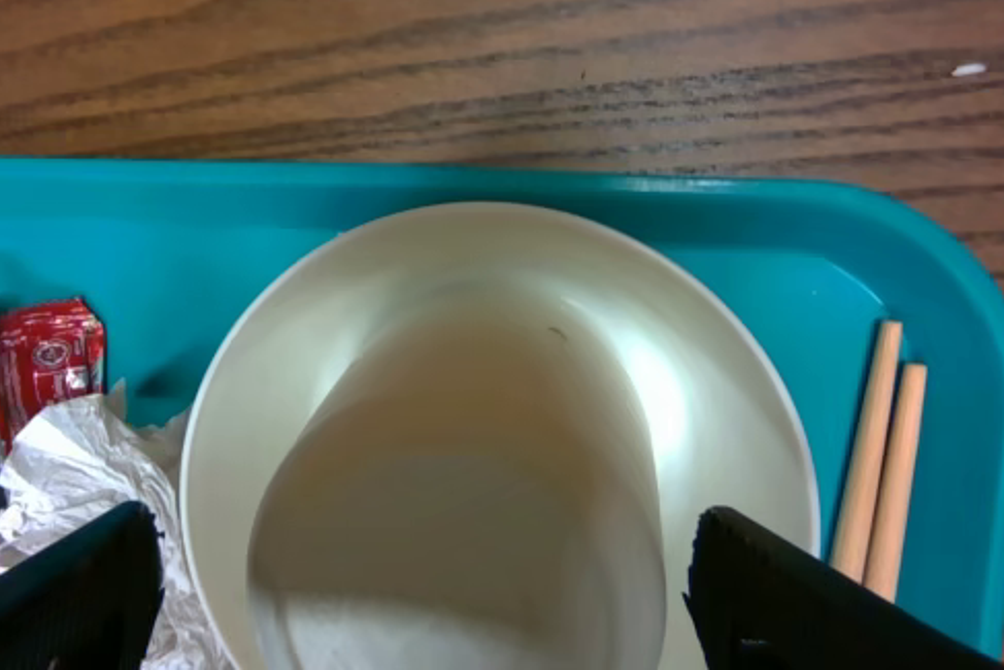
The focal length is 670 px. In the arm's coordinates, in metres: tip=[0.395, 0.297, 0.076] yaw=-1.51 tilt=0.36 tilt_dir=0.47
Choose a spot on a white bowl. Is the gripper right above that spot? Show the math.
White bowl: pixel (489, 442)
Going straight down, the gripper lands at: (421, 541)
Gap right in the image ≈ 0.009 m
Gap up in the image ≈ 0.018 m
Image right, in the arm's axes = (cos(yaw), sin(yaw)) = (cos(-1.51), sin(-1.51)) = (0.061, -0.998)
Image up, in the arm's axes = (-sin(yaw), cos(yaw)) = (0.998, 0.061)
Move = gap right × image right + gap up × image up = 0.009 × (0.061, -0.998) + 0.018 × (0.998, 0.061) = (0.019, -0.008) m
Goal = tip + move = (0.395, 0.297) + (0.019, -0.008) = (0.414, 0.289) m
Distance to move = √(0.019² + (-0.008)²) = 0.021 m
Lined up (within 0.02 m)? 0.021 ≥ 0.02, so no
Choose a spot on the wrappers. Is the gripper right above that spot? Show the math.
Wrappers: pixel (79, 475)
Going straight down, the gripper lands at: (421, 541)
Gap right in the image ≈ -0.076 m
Gap up in the image ≈ -0.005 m, after correcting for the viewing angle (in raw pixels, the point is above the landing spot)
Image right, in the arm's axes = (cos(yaw), sin(yaw)) = (cos(-1.51), sin(-1.51)) = (0.061, -0.998)
Image up, in the arm's axes = (-sin(yaw), cos(yaw)) = (0.998, 0.061)
Move = gap right × image right + gap up × image up = -0.076 × (0.061, -0.998) + (-0.005) × (0.998, 0.061) = (-0.010, 0.076) m
Goal = tip + move = (0.395, 0.297) + (-0.010, 0.076) = (0.385, 0.373) m
Distance to move = √((-0.010)² + 0.076²) = 0.077 m
Lined up (within 0.02 m)? 0.077 ≥ 0.02, so no
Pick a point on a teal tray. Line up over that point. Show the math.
Teal tray: pixel (182, 217)
Going straight down, the gripper lands at: (421, 541)
Gap right in the image ≈ -0.078 m
Gap up in the image ≈ 0.048 m
Image right, in the arm's axes = (cos(yaw), sin(yaw)) = (cos(-1.51), sin(-1.51)) = (0.061, -0.998)
Image up, in the arm's axes = (-sin(yaw), cos(yaw)) = (0.998, 0.061)
Move = gap right × image right + gap up × image up = -0.078 × (0.061, -0.998) + 0.048 × (0.998, 0.061) = (0.043, 0.081) m
Goal = tip + move = (0.395, 0.297) + (0.043, 0.081) = (0.438, 0.378) m
Distance to move = √(0.043² + 0.081²) = 0.092 m
Lined up before moving (within 0.02 m)? 0.092 ≥ 0.02, so no
